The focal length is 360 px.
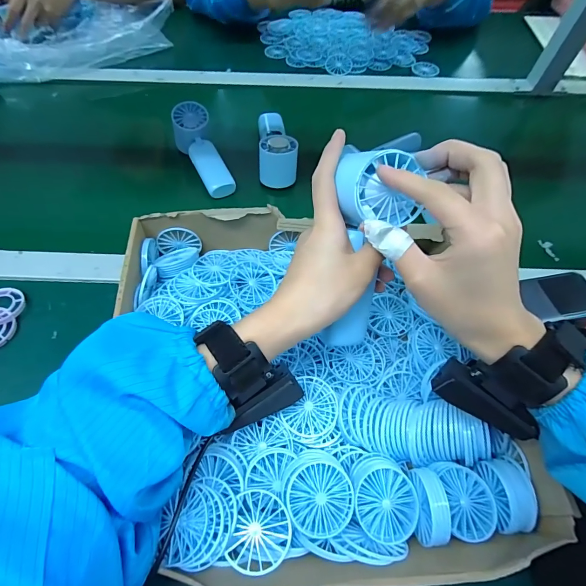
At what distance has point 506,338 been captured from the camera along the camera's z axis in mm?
238

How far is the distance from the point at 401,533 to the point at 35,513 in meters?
0.243

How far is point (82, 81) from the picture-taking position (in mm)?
656

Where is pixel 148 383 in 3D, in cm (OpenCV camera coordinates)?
(-8.3, 5.2, 19.8)

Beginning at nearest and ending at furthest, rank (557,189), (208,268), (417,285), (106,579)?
(106,579), (417,285), (208,268), (557,189)

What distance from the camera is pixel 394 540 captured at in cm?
26.5

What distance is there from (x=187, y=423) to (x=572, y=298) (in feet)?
1.321

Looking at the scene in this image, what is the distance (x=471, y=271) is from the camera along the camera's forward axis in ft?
0.735

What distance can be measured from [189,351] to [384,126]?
41.47 inches

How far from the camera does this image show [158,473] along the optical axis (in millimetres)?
205

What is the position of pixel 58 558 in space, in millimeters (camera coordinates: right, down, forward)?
(-115, 130, 164)

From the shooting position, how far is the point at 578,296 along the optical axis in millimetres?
395

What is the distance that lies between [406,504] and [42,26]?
3.292 feet

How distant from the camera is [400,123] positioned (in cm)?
107.6

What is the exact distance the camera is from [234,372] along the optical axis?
9.10 inches

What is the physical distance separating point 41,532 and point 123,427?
59 mm

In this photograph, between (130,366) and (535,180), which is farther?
(535,180)

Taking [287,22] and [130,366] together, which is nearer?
[130,366]

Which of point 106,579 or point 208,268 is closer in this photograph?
point 106,579

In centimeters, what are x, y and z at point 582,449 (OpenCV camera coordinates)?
(17.0, 9.3, 22.4)

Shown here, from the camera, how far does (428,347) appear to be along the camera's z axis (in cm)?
36.3

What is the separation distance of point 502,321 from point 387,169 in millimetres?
121

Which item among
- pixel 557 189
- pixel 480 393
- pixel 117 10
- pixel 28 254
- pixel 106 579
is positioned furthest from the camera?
pixel 557 189
